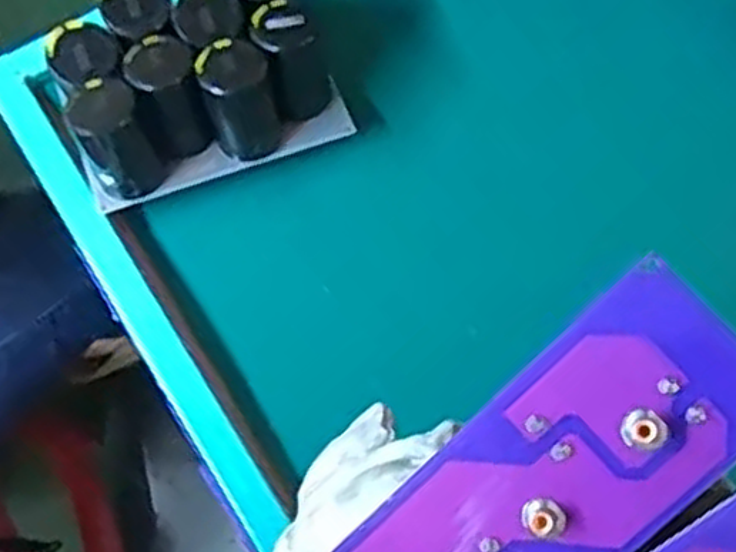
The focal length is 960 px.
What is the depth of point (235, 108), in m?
0.461
